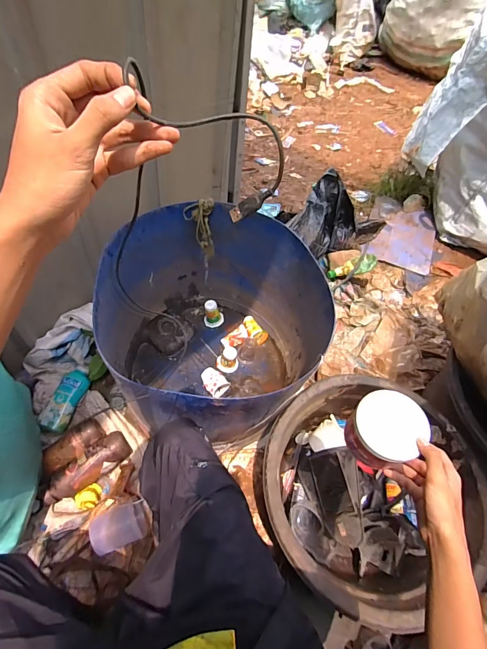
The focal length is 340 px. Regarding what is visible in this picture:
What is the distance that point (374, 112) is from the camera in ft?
7.847

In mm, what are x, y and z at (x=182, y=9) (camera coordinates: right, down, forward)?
(-140, -708, 757)

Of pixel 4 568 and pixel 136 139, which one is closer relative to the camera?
pixel 136 139

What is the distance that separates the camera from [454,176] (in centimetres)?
155.2

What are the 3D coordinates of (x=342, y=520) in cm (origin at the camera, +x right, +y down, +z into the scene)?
(23.7, 47.4, 84.5)

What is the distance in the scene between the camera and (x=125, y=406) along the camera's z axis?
108.0 centimetres

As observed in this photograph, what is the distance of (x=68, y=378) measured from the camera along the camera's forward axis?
108.0cm

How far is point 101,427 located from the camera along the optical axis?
1022 mm

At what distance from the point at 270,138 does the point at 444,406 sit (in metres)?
1.881

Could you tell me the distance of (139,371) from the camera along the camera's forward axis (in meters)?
1.115

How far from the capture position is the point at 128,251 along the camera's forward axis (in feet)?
3.052

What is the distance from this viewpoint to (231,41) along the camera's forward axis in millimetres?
880

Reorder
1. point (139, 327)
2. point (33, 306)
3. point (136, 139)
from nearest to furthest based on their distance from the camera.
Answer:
point (136, 139), point (33, 306), point (139, 327)

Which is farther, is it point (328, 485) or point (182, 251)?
point (182, 251)

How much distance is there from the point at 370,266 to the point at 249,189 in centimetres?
78.1

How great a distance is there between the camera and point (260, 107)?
7.703ft

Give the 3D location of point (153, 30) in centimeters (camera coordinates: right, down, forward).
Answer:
(-19.5, -63.1, 72.0)

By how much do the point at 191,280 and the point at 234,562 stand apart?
0.867 meters

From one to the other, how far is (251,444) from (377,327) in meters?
0.646

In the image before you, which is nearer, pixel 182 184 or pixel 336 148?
pixel 182 184

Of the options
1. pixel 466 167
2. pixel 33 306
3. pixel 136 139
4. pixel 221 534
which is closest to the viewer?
pixel 136 139

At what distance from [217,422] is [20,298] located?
0.561m

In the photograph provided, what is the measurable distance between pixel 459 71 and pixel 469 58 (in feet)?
0.143
